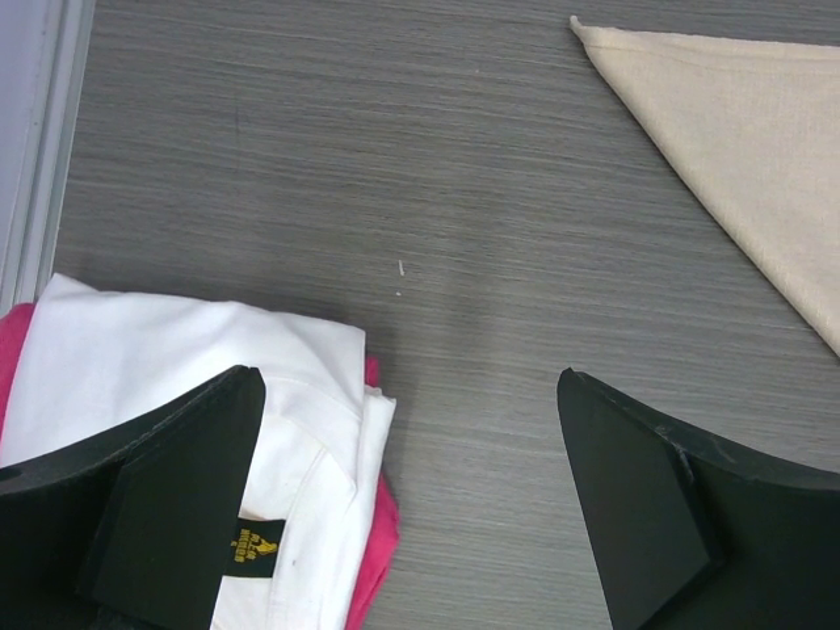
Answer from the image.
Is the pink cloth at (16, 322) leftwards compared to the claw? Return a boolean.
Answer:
True
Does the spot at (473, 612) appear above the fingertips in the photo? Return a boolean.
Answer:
False.
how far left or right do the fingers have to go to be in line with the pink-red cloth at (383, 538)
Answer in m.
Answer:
0.020 m to the left, more or less.
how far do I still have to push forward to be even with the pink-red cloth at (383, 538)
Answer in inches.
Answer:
About 0.7 in along the axis.
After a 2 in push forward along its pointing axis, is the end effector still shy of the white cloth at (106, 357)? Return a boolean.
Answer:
True
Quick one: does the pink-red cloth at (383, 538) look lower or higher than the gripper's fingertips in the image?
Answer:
The pink-red cloth at (383, 538) is lower in the image.
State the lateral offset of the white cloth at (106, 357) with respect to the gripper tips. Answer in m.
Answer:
0.182 m to the left, roughly.
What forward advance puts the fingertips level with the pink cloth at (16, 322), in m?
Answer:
Approximately 0.125 m.
